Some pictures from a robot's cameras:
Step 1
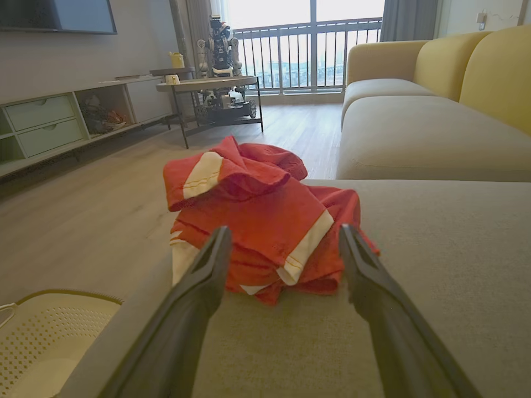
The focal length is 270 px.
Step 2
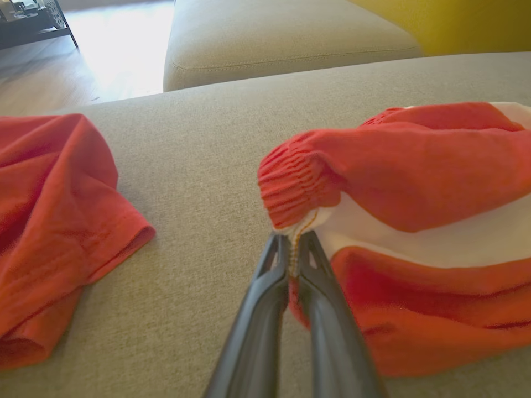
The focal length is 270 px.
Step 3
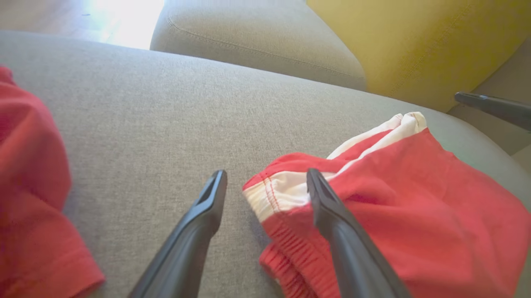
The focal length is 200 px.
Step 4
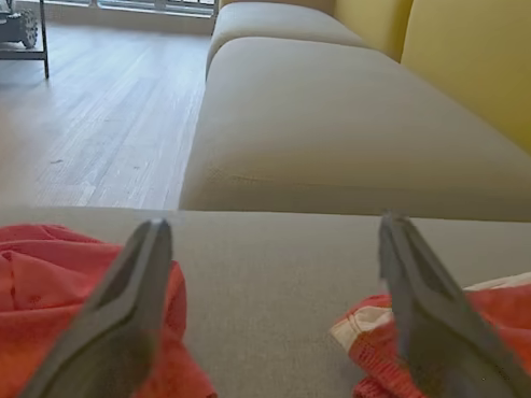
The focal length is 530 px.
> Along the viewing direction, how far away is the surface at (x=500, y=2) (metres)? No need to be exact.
Seen from the camera, the surface at (x=500, y=2) lies at a depth of 1.1 m.
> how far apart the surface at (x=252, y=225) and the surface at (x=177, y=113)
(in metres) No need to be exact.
The actual distance between the surface at (x=252, y=225) and the surface at (x=177, y=113) is close to 1.6 m.
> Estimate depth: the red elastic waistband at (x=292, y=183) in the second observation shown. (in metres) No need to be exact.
The scene depth at the red elastic waistband at (x=292, y=183) in the second observation shown is 0.1 m.
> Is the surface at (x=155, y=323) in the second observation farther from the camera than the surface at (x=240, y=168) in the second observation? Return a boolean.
False
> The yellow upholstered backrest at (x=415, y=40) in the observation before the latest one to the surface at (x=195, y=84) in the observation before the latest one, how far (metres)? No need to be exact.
The real-world distance between the yellow upholstered backrest at (x=415, y=40) in the observation before the latest one and the surface at (x=195, y=84) in the observation before the latest one is approximately 0.6 m.
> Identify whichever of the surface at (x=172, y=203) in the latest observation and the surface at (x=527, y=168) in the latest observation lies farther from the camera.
Checking the surface at (x=172, y=203) in the latest observation against the surface at (x=527, y=168) in the latest observation, the farther from the camera turns out to be the surface at (x=172, y=203) in the latest observation.
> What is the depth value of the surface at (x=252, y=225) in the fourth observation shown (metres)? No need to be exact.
Measured from the camera, the surface at (x=252, y=225) in the fourth observation shown is 0.5 m away.
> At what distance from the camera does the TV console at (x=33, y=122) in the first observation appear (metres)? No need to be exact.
The depth of the TV console at (x=33, y=122) in the first observation is 1.7 m.
